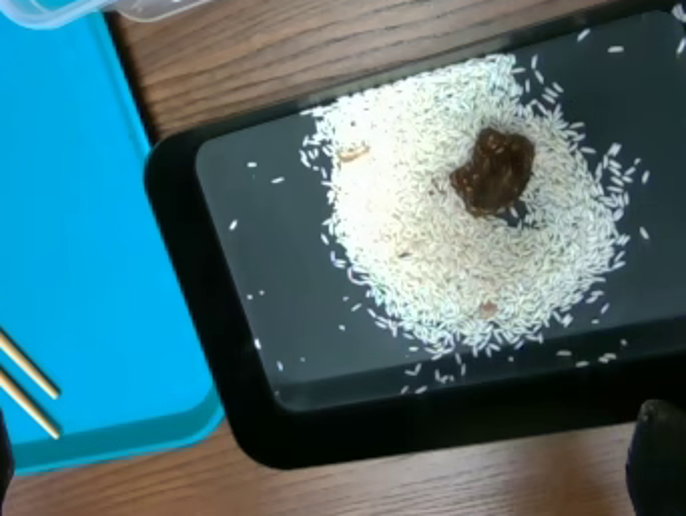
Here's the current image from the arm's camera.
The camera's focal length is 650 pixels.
The distance separating the black tray at pixel (313, 380) from the fingertips is 28.5 centimetres.
The distance separating the rice at pixel (448, 262) from the fingertips is 25.0 centimetres.
